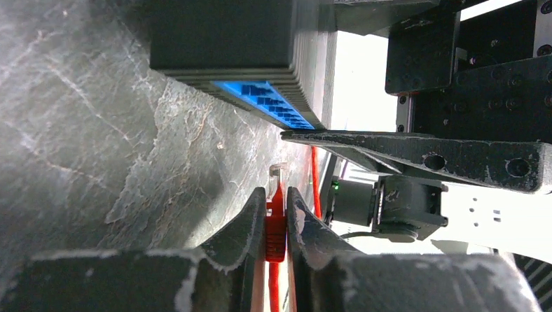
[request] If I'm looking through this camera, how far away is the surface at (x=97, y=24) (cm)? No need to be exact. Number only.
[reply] 7
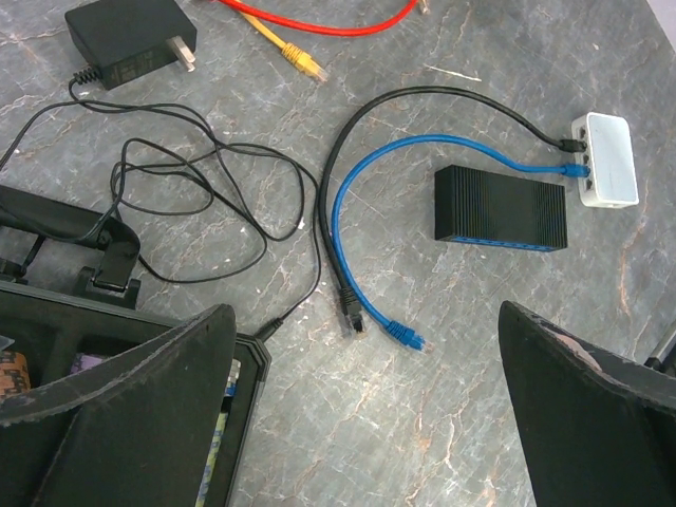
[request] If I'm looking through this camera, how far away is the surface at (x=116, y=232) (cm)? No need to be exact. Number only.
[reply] 31
